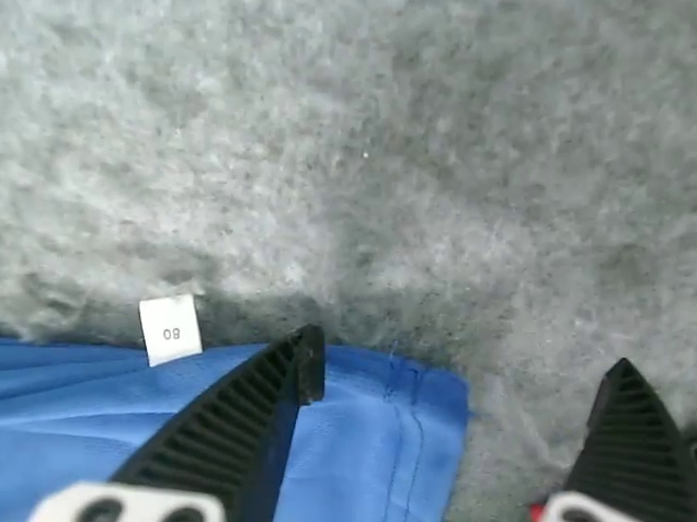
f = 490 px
* **the small white label at (171, 331) to the spot at (430, 253) dist (cm):** 7.4
* **direct distance the spot at (214, 357)–the spot at (364, 462) (cm):** 5.6
* **extra camera distance the spot at (364, 462) compared to the spot at (172, 262) (cm):** 2.2
* **closer to camera (the small white label at (171, 331) vs the spot at (516, 468)):** small white label at (171, 331)
* **the spot at (585, 59) depth value (cm):** 9.9
* **3D dist the spot at (585, 59) to the spot at (135, 36) (cm):** 9.1
